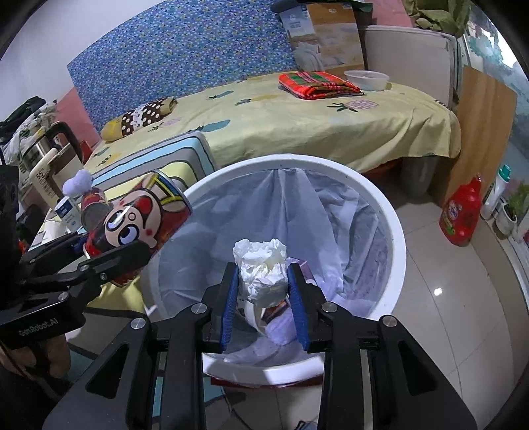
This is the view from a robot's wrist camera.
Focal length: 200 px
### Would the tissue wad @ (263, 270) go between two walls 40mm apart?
yes

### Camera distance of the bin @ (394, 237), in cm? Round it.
14cm

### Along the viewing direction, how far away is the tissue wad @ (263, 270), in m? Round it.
0.11m

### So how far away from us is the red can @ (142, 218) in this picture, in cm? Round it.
12cm

